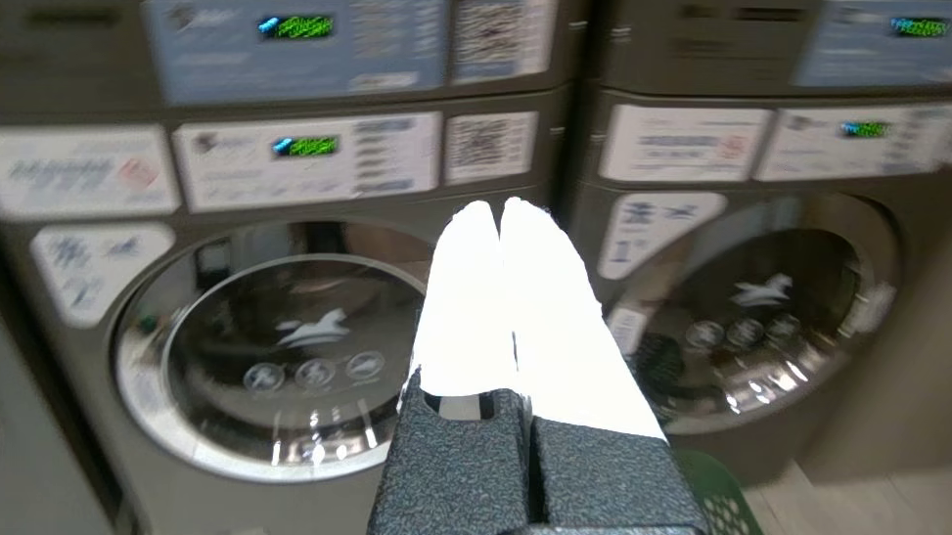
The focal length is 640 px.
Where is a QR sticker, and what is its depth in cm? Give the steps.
Pixel: (488, 138)
Edges: (447, 150), (534, 146)
Size in the image = √((534 - 447)² + (150 - 146)²) = 87 px
Physical size ≈ 11.2 cm
Distance = focal length × physical size / size in the image = 640 × 11.2 / 87 = 82.4 cm
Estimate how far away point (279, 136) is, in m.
0.696
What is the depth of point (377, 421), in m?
1.073
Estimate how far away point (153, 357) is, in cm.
87.1
